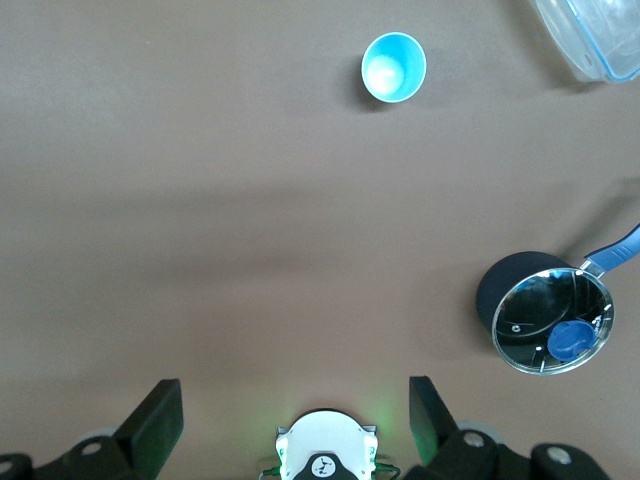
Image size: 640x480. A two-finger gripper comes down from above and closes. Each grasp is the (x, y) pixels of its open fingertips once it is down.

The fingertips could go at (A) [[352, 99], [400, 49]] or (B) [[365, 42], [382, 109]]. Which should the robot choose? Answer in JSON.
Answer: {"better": "B", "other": "finger_hits_object"}

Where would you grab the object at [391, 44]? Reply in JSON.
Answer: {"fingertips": [[369, 39], [382, 108]]}

